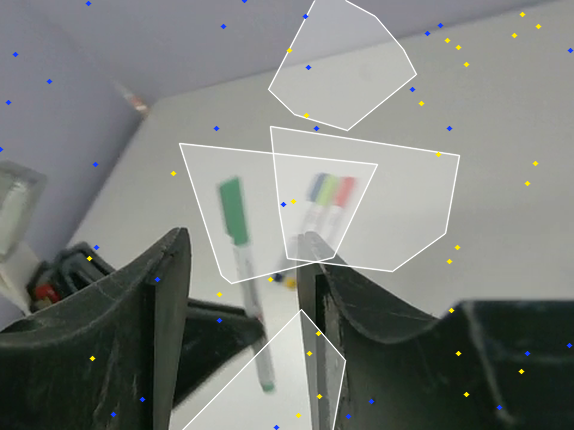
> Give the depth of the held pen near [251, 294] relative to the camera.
~29.8 cm
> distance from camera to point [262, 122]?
~69.6 cm
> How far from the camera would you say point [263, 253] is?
~54.5 cm
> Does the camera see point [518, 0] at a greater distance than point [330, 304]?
yep
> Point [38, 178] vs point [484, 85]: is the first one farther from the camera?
nope
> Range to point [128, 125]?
~94.9 cm
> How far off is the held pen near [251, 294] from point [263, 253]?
~24.8 cm
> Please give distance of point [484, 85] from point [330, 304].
~50.6 cm
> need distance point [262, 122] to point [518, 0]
~36.1 cm
